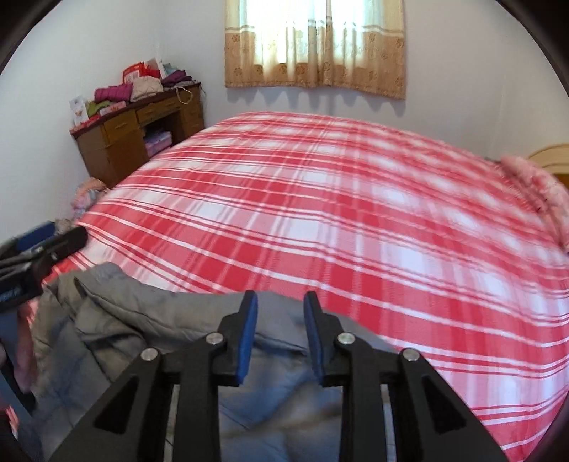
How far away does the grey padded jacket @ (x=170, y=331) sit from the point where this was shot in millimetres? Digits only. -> 185
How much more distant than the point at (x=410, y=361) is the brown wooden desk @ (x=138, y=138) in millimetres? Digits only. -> 1147
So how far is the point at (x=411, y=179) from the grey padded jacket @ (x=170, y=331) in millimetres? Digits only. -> 546
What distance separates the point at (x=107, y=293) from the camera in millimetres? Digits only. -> 202
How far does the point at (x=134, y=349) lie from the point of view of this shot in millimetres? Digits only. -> 169
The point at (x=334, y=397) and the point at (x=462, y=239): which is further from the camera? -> point at (x=462, y=239)
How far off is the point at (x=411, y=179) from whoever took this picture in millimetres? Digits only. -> 432
